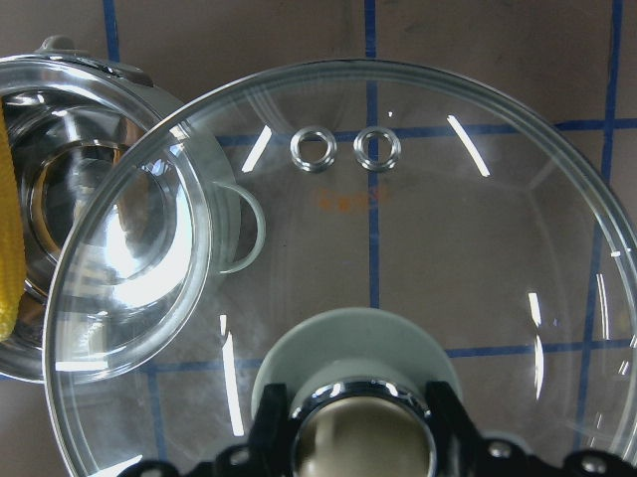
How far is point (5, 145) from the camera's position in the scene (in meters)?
0.297

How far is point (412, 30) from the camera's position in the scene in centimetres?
43.5

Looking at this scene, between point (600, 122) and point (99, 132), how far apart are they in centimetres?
47.3

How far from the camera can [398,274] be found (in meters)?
0.478

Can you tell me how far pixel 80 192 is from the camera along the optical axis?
41.6cm

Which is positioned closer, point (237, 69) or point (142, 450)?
point (142, 450)

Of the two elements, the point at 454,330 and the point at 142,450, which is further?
the point at 454,330

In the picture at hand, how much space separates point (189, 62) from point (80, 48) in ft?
0.335

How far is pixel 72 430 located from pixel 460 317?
38.0cm

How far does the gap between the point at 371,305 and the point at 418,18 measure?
28.6cm

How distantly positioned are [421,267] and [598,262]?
0.577 feet

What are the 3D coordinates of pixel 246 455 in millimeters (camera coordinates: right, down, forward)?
(-19, 53, 111)

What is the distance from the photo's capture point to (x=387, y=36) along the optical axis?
435mm

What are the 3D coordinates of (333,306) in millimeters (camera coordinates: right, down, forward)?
(10, 74, 477)

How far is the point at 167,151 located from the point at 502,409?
0.461 metres

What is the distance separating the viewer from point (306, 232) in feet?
1.412

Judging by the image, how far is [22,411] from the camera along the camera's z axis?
0.503 meters

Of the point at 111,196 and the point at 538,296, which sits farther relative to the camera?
the point at 538,296

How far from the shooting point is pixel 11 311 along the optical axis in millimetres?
333

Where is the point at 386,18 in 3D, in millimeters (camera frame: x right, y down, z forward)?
(58, -204, 432)

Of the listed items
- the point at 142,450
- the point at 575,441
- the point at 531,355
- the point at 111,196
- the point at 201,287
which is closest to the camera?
the point at 111,196

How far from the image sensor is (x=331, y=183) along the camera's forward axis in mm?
436

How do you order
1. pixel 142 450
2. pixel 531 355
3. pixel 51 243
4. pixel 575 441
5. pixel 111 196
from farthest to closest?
1. pixel 531 355
2. pixel 575 441
3. pixel 51 243
4. pixel 142 450
5. pixel 111 196
